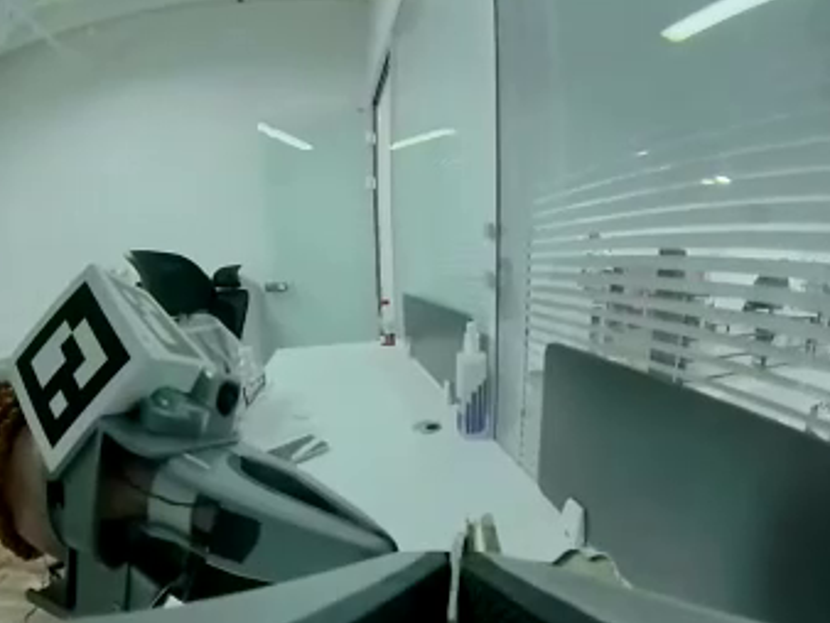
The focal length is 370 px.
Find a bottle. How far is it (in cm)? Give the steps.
Position in the image: (472, 393)
Edge pixels: (472, 322), (472, 435)
Span in the image = 435 − 322 = 113 px
Real span ≈ 22.2 cm
Depth = focal length × real span ÷ span in the image = 370 × 22.2 ÷ 113 = 72.7 cm
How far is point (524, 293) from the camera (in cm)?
58.7
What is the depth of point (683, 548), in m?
0.284
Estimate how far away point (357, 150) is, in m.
2.112
